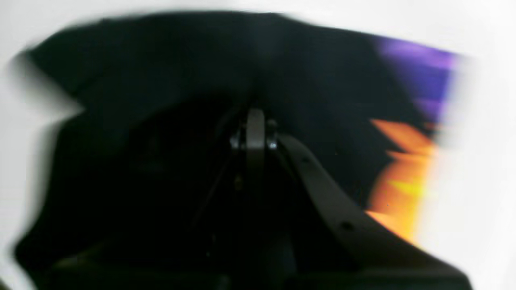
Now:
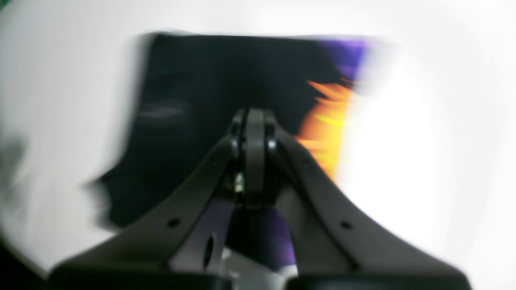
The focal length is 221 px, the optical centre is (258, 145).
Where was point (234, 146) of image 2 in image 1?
on the gripper
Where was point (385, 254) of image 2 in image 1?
on the gripper
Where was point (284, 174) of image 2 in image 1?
on the gripper
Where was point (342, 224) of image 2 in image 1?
on the gripper
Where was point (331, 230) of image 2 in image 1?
on the gripper
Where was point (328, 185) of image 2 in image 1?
on the gripper
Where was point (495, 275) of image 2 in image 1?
out of view
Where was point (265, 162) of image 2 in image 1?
on the gripper
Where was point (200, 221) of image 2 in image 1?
on the gripper
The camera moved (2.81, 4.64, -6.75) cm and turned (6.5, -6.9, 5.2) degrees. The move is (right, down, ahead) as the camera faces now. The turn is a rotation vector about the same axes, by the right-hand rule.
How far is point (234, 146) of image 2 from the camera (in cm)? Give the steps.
Match in image 1: it moves with the camera, so can't triangulate
Depth ≈ 9.4 cm
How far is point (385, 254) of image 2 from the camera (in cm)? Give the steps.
Match in image 1: it moves with the camera, so can't triangulate
Depth ≈ 5.0 cm
